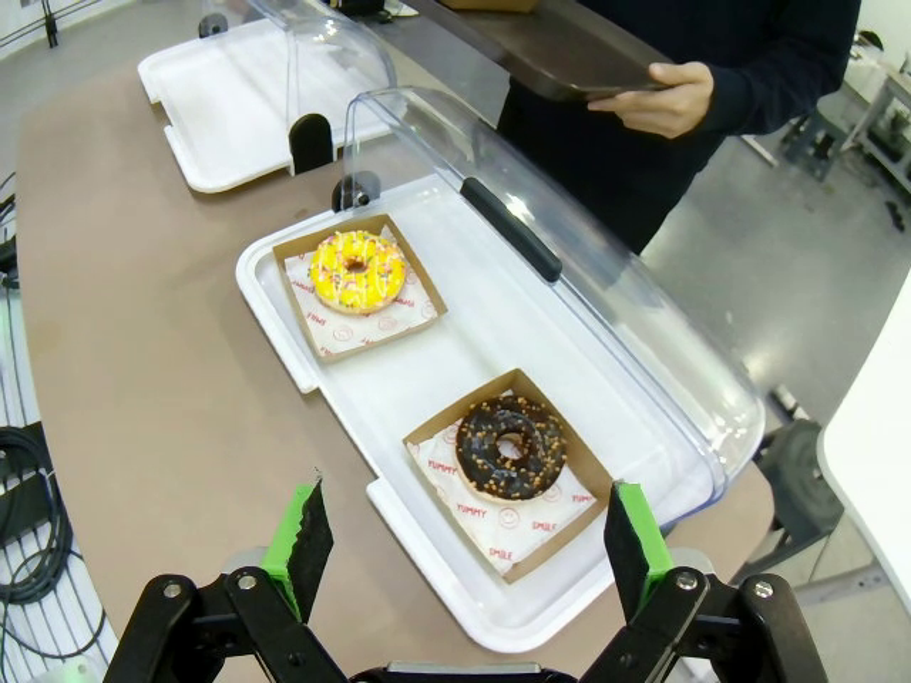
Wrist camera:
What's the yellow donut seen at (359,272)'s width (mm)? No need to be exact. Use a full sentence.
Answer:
A grasp on the yellow donut seen at (359,272) requires a jaw opening of about 94 millimetres.
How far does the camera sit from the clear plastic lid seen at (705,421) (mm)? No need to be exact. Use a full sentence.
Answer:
The clear plastic lid seen at (705,421) sits 302 millimetres from the camera.
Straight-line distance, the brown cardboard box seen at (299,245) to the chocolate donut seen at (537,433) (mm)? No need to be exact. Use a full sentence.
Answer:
The vector from the brown cardboard box seen at (299,245) to the chocolate donut seen at (537,433) has a length of 303 millimetres.
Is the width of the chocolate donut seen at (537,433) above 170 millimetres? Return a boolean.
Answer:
false
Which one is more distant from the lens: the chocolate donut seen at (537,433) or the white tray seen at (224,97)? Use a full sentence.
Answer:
Of the chocolate donut seen at (537,433) and the white tray seen at (224,97), the more distant from the viewpoint is the white tray.
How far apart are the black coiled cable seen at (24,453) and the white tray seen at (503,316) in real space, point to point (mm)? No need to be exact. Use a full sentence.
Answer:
Measured point to point, the black coiled cable seen at (24,453) and the white tray seen at (503,316) are 621 millimetres apart.
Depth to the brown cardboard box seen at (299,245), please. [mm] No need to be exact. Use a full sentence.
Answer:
In camera coordinates, the brown cardboard box seen at (299,245) has a depth of 509 millimetres.
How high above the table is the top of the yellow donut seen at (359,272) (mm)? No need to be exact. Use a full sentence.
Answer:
Measured up from the table, the highest point of the yellow donut seen at (359,272) is at 40 millimetres.
